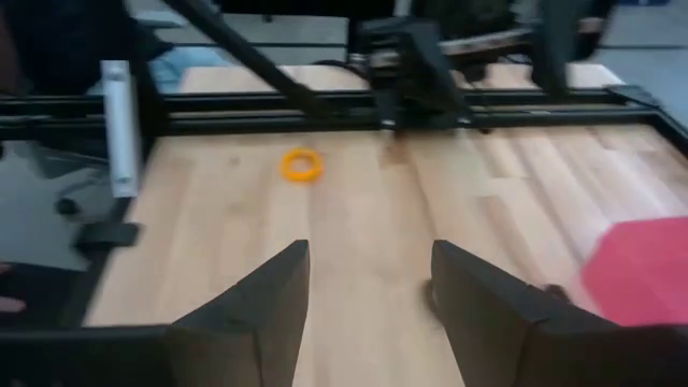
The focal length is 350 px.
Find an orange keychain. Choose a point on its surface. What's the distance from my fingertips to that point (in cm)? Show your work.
Where the fingertips would meet: at (375, 254), depth ≈ 10.9 cm
Orange keychain: at (304, 154), depth ≈ 44.8 cm
Ahead = object depth − fingertip depth = 44.8 − 10.9 = 33.9 cm
Right of the fingertips ≈ -5.7 cm
Down from the fingertips ≈ -7.1 cm
Straight-line distance = √(ahead² + right² + down²) = √(33.9² + (-5.7)² + (-7.1)²) = 35.1 cm
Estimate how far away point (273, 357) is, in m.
0.066
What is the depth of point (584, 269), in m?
0.341
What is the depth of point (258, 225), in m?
0.374
